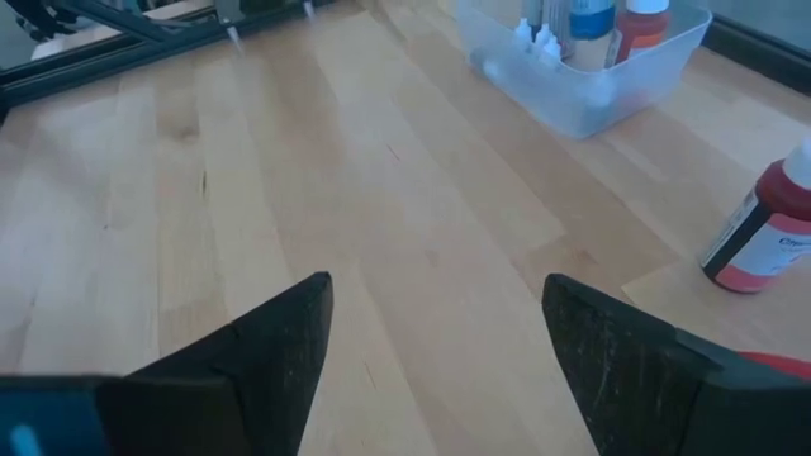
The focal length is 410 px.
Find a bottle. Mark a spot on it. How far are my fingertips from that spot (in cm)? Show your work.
Where the fingertips would meet: at (444, 296), depth ≈ 10.9 cm
Bottle: at (643, 19), depth ≈ 29.4 cm
Ahead = object depth - fingertip depth = 29.4 - 10.9 = 18.5 cm
Right of the fingertips ≈ 16.3 cm
Down from the fingertips ≈ -16.9 cm
Total distance = √(ahead² + right² + down²) = √(18.5² + 16.3² + (-16.9)²) = 29.9 cm
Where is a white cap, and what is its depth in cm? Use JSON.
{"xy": [798, 160], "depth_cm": 17.9}
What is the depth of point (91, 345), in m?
0.277
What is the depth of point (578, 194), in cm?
29.9
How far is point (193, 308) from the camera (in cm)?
28.4
